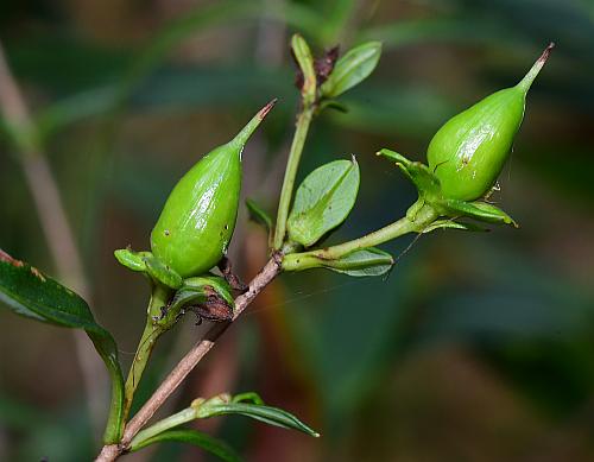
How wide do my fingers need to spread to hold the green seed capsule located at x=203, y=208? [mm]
roughly 7mm
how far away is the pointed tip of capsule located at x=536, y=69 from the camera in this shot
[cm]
roughly 14.7cm
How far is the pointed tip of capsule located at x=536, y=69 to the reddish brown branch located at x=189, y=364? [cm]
roughly 4.6cm
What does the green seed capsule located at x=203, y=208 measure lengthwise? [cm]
roughly 2.0cm
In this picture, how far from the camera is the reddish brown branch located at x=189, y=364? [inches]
roughly 5.9in
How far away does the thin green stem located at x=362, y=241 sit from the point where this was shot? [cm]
roughly 15.1cm
